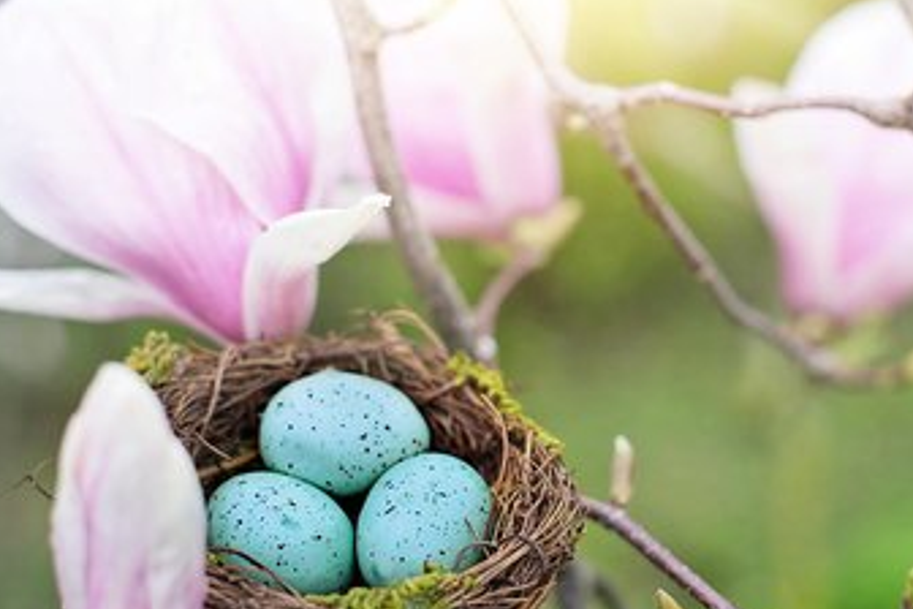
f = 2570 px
Prompt: Tell me the distance from the viewpoint to the speckled blue egg @ [341, 430]. Report lengths in meters.
Response: 0.519 m

Prompt: Width across the speckled blue egg @ [341, 430], please. Report lengths in meters.
Response: 0.025 m

Prompt: Need depth of the magnolia flower @ [153, 148] from the camera. Report lengths in meters.
Response: 0.465 m

Prompt: How far back from the lens is the thin twig @ [661, 207] (meters)?
Response: 0.510 m

